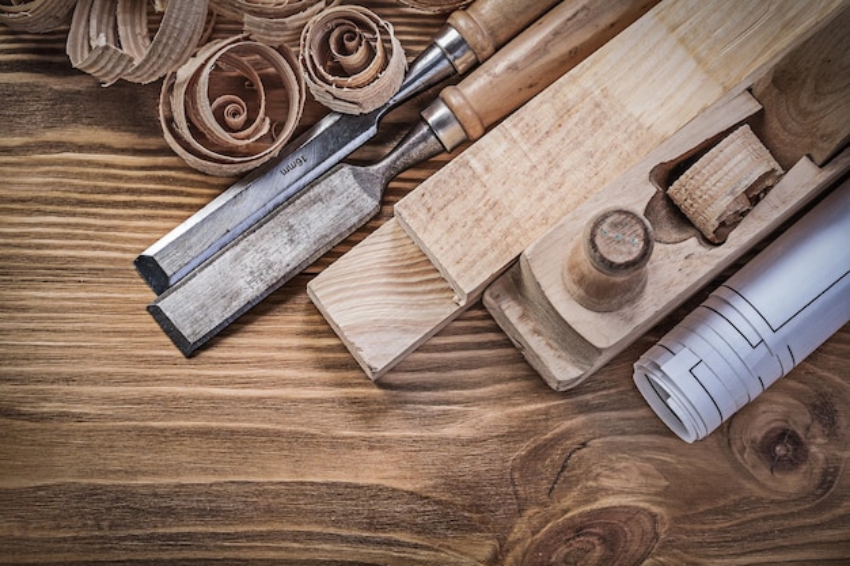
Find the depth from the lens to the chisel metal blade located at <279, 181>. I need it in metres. Approx. 0.53 metres.
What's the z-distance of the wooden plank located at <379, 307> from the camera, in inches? Approx. 20 inches.
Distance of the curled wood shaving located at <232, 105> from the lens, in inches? Approx. 21 inches.
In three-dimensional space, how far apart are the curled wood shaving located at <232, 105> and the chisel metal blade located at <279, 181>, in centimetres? Approx. 4 centimetres.
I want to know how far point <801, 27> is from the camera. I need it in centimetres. Approx. 49 centimetres.
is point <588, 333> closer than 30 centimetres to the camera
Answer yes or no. No.
